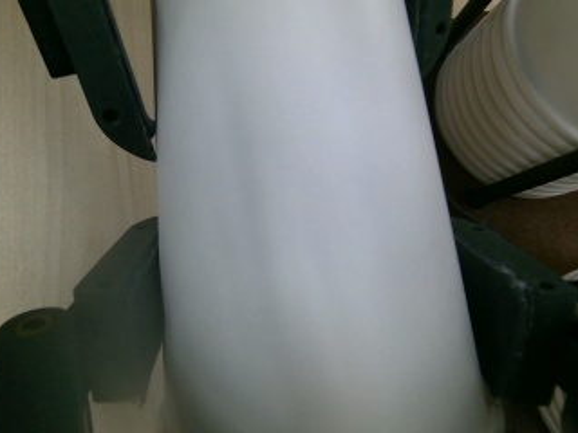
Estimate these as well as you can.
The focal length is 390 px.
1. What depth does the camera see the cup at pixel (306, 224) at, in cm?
Somewhere near 5.2cm.
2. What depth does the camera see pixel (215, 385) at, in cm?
Somewhere near 5.4cm.
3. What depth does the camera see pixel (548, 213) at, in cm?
Somewhere near 16.4cm.
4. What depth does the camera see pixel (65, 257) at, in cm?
Somewhere near 13.7cm.
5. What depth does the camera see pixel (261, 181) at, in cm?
Somewhere near 5.3cm.
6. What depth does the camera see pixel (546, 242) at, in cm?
Somewhere near 16.1cm.
